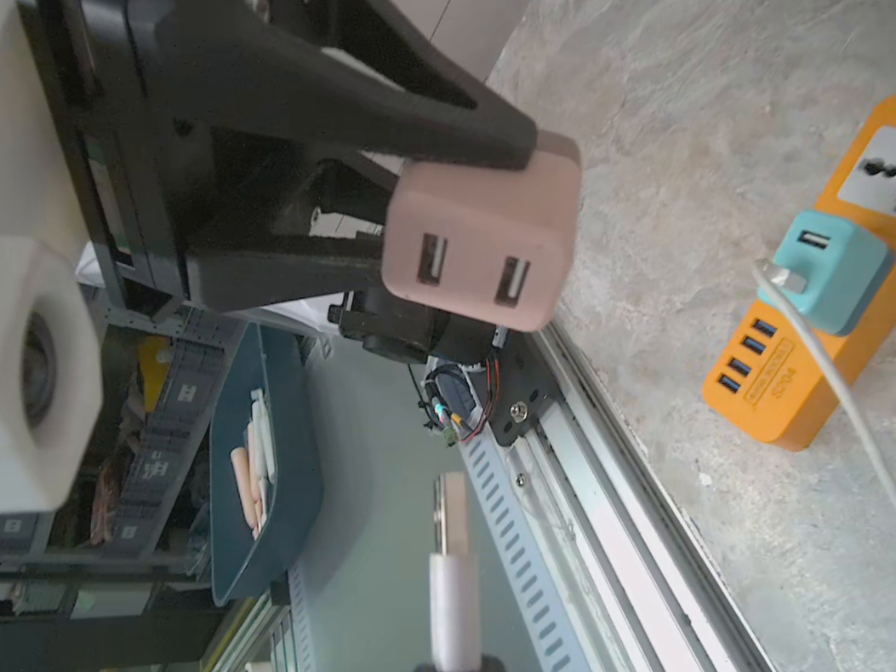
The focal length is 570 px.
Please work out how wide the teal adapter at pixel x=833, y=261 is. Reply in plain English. The teal adapter at pixel x=833, y=261 measures 0.046 meters across.
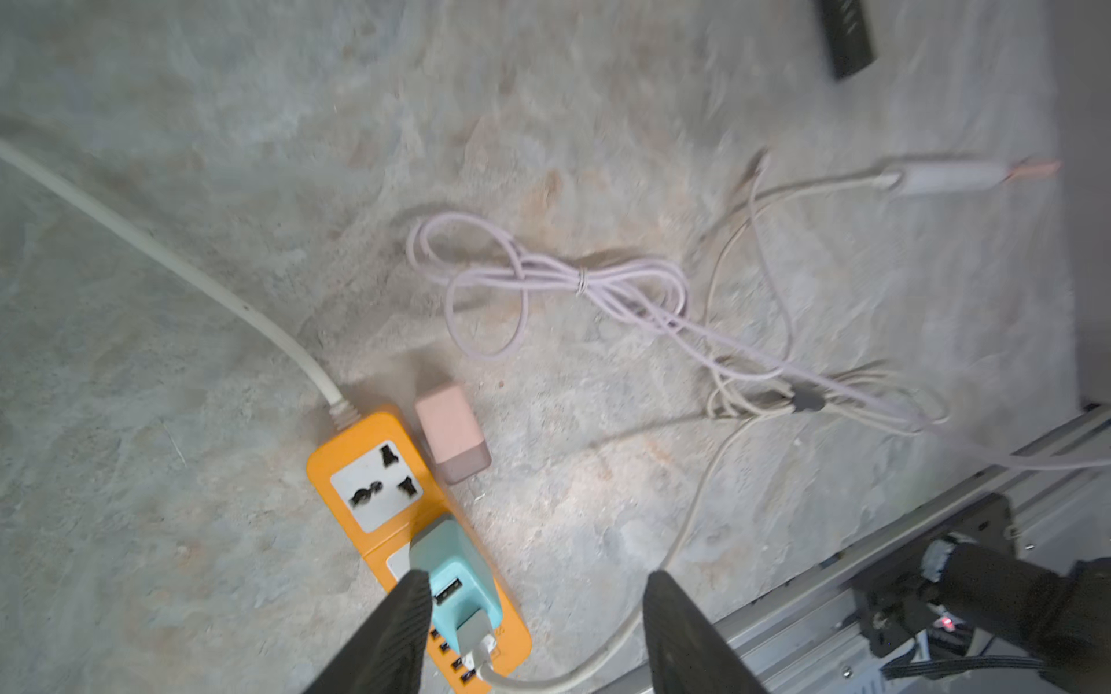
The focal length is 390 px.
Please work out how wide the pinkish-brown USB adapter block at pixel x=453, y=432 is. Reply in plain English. The pinkish-brown USB adapter block at pixel x=453, y=432 measures 0.026 meters across.
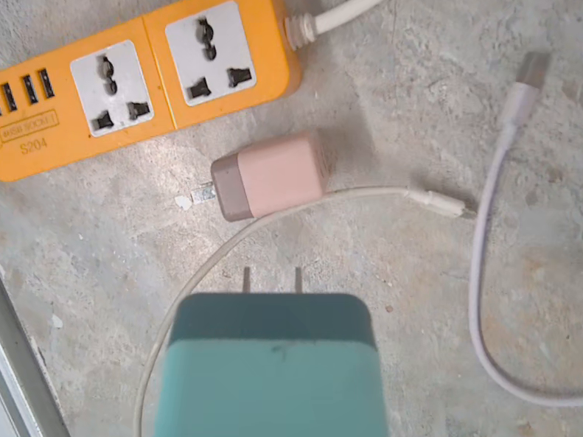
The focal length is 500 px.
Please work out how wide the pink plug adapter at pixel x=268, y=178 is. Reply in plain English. The pink plug adapter at pixel x=268, y=178 measures 0.029 meters across.
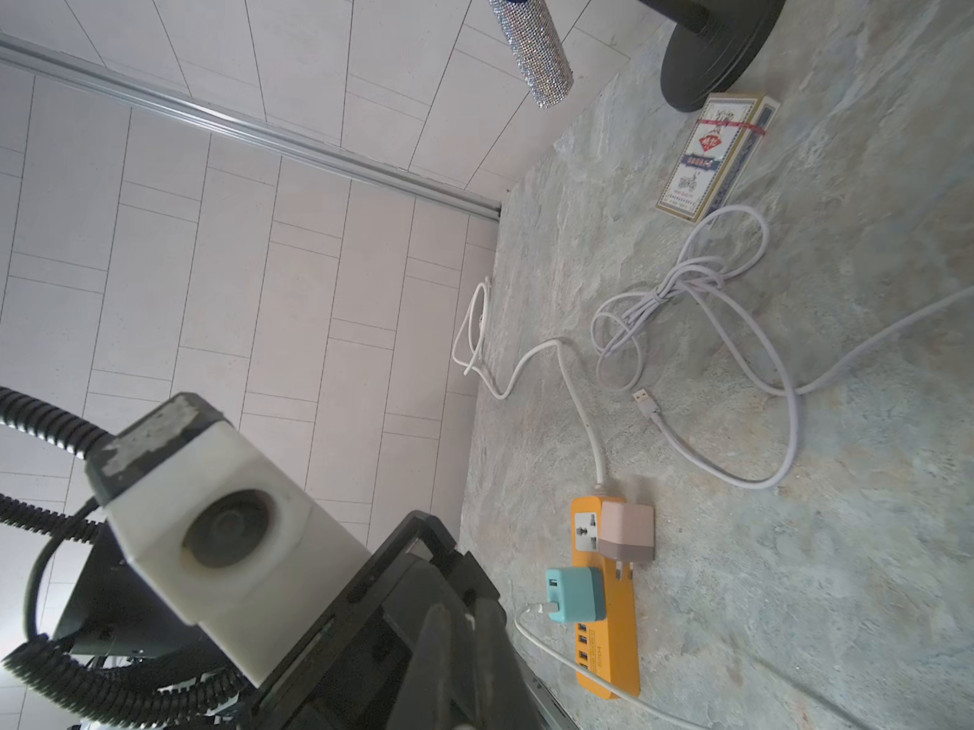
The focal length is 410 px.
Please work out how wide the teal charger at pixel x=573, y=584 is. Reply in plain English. The teal charger at pixel x=573, y=584 measures 0.051 meters across.
